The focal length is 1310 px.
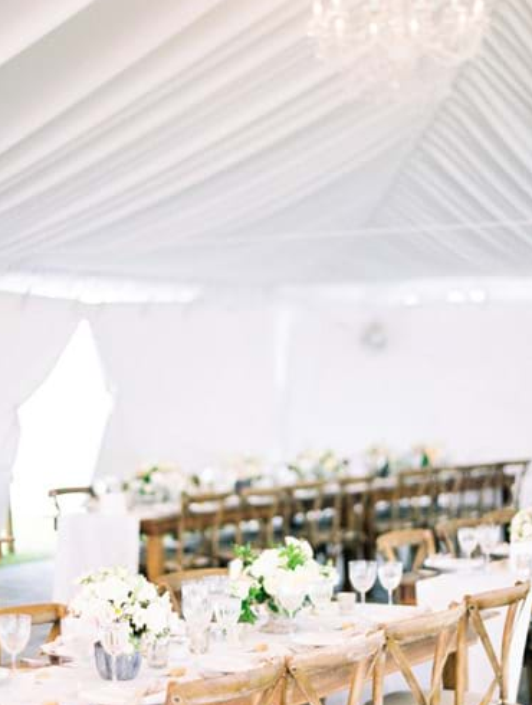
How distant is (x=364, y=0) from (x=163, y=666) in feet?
15.2

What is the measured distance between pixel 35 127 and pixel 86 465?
664 cm

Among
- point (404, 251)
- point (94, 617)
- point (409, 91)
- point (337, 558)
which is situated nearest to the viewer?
point (94, 617)

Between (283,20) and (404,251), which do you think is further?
(404,251)

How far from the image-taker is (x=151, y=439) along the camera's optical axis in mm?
13792

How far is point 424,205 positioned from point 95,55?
5.99 metres

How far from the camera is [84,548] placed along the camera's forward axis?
854 cm

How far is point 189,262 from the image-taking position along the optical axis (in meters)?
12.9

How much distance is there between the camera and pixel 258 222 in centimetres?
1144

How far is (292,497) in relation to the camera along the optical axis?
9.91 meters

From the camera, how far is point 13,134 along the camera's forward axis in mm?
7254

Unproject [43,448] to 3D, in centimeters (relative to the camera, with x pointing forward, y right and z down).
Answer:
(1504, -255, 110)

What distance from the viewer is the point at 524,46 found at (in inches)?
350

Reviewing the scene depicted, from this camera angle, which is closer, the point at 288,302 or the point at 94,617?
the point at 94,617

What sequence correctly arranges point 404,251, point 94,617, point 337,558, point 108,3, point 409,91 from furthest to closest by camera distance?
point 404,251
point 337,558
point 409,91
point 108,3
point 94,617

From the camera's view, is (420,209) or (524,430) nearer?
(420,209)

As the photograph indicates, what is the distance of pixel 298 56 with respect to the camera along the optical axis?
310 inches

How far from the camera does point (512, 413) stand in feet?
49.1

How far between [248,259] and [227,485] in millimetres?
3440

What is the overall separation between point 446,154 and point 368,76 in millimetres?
3403

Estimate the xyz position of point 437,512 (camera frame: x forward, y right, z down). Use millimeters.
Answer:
(11205, 1479, 1380)

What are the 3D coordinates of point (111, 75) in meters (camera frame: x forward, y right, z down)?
(6.75, -0.78, -1.40)

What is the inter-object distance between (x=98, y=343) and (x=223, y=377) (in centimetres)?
219
